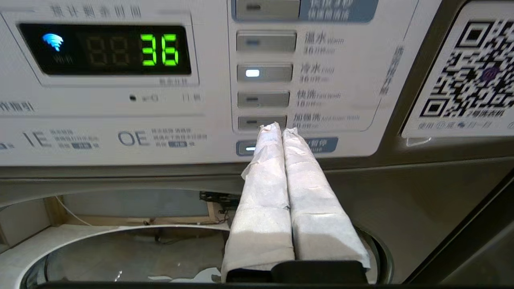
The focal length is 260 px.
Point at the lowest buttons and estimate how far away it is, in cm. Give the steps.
Position in the image: (262, 121)
Edge pixels: (238, 123), (286, 122)
Size in pixels = √((286 − 238)² + (123 − 122)²) = 48 px
Physical size ≈ 2.8 cm
Distance = focal length × physical size / size in pixels = 260 × 2.8 / 48 = 15.2 cm
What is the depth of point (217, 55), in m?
0.121
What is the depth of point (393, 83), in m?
0.145
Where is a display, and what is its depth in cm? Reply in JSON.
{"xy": [158, 49], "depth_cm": 11.8}
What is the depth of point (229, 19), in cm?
11.1
